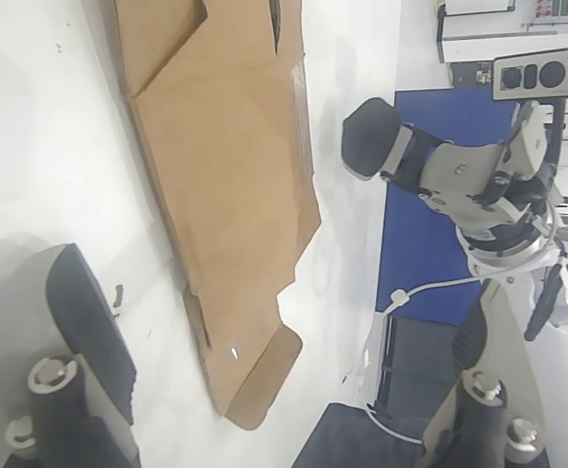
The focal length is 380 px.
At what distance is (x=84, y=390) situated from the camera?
7.1 centimetres

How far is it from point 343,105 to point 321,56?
6.9 cm

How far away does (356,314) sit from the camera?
1.659 feet

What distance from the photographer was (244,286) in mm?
191

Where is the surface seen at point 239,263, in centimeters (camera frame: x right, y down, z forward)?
(-2.1, 1.4, 18.3)

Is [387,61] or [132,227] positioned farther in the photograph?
[387,61]

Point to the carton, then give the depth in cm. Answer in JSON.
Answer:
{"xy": [224, 163], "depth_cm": 16.2}

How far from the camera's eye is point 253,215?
187mm

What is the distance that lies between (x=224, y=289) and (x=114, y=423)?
10.5cm

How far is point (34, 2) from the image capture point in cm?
9.6

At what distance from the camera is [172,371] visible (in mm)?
160

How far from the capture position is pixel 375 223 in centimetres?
55.3

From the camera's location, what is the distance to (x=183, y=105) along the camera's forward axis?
136 millimetres

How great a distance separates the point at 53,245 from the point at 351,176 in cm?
33.8

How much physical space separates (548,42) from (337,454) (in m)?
6.65

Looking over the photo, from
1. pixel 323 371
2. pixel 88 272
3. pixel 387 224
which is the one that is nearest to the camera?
pixel 88 272

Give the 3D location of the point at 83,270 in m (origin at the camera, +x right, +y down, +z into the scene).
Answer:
(-0.050, 0.009, 0.093)

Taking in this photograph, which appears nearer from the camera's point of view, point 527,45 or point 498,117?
point 498,117
